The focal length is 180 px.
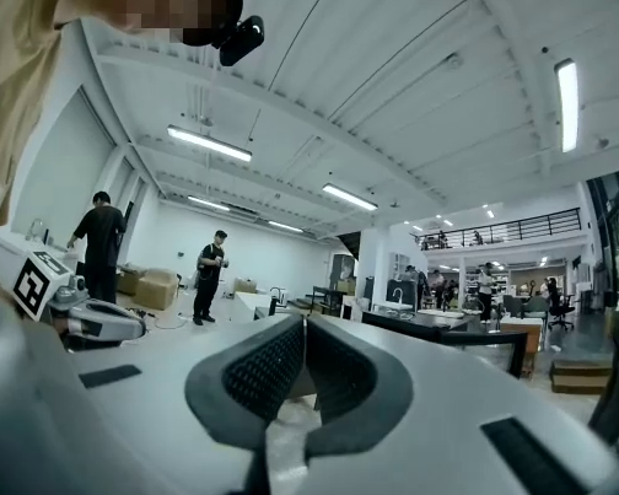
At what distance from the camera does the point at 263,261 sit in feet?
18.290

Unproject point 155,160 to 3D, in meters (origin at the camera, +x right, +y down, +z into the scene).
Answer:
(-3.473, -1.841, 3.124)

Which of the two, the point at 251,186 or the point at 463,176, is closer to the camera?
the point at 463,176

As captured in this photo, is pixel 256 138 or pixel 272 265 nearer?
pixel 256 138

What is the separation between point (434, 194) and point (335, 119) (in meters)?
2.391

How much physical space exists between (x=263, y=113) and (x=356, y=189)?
2.229 m

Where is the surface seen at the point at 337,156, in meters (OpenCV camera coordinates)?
(0.414, -1.339, 2.508)

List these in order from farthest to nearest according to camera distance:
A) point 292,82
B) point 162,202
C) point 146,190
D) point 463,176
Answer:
point 162,202
point 146,190
point 463,176
point 292,82

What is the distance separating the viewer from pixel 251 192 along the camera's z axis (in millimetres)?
4337

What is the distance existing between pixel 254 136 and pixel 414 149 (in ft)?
7.315

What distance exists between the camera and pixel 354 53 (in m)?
1.003

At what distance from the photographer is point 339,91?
142.0 cm

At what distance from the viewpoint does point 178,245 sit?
15.981 ft

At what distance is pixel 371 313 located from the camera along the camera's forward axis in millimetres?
823

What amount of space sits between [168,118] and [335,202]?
3.664 metres

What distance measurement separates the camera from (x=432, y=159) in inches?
83.39

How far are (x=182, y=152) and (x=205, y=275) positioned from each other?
2.271 metres

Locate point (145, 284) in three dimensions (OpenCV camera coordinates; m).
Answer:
(-2.988, 0.764, 2.752)

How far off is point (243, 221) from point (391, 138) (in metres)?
4.673

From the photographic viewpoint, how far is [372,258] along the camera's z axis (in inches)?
197.11

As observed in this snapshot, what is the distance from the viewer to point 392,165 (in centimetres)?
235.2

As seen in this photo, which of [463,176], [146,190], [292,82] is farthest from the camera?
[146,190]

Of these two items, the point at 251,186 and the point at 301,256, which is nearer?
the point at 251,186
